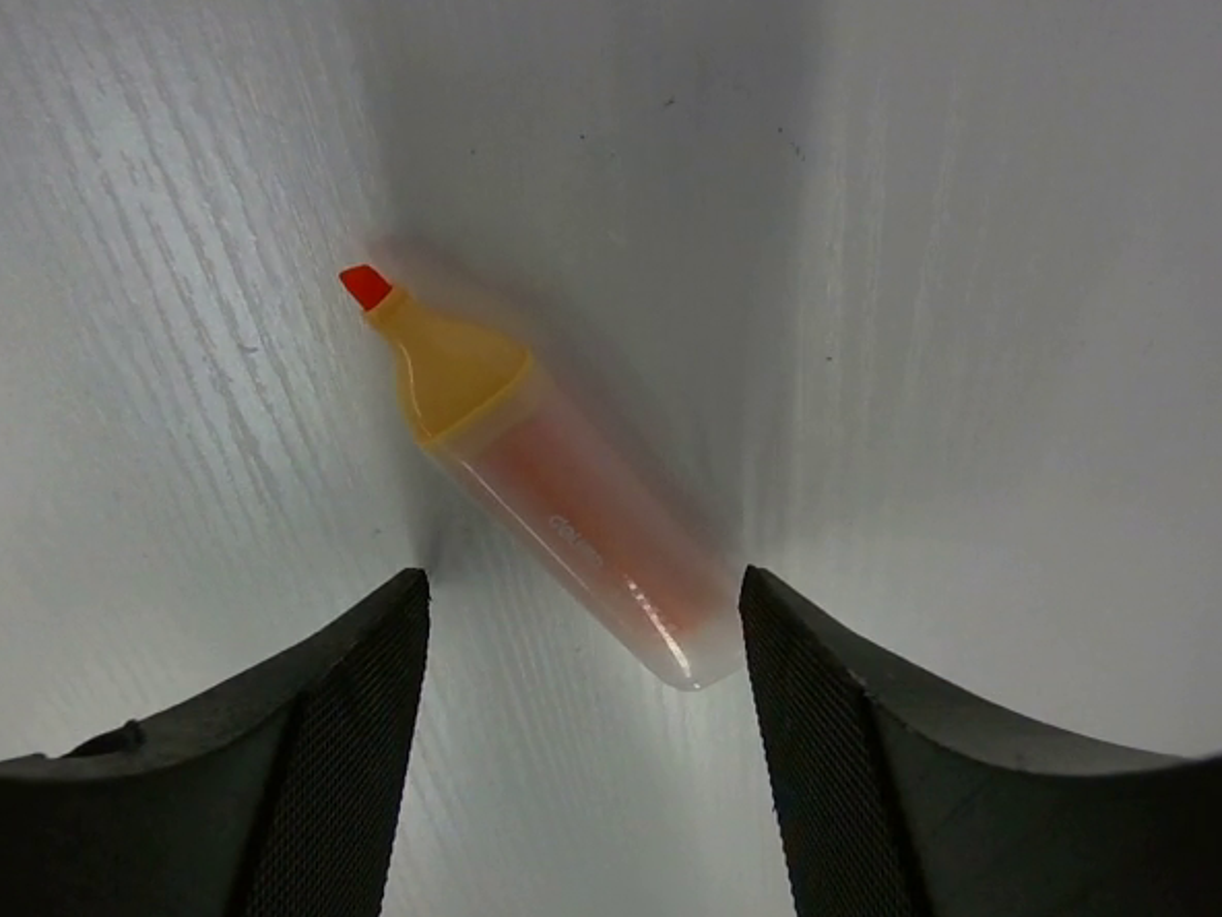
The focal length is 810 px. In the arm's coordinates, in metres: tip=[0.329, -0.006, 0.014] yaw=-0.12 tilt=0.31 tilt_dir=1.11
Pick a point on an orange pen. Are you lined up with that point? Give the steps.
Orange pen: at (486, 412)
Where the gripper would land: (580, 587)
Error right in the picture ≈ -0.015 m
Error up in the picture ≈ 0.040 m
Picture right, in the arm's axes = (cos(yaw), sin(yaw)) = (cos(-0.12), sin(-0.12)) = (0.993, -0.120)
Picture up, in the arm's axes = (-sin(yaw), cos(yaw)) = (0.120, 0.993)
Move = error right × picture right + error up × picture up = -0.015 × (0.993, -0.120) + 0.040 × (0.120, 0.993) = (-0.010, 0.042) m
Goal = tip + move = (0.329, -0.006) + (-0.010, 0.042) = (0.319, 0.036) m
Distance to move = √((-0.010)² + 0.042²) = 0.043 m
Lined up (within 0.02 m)? 0.043 ≥ 0.02, so no
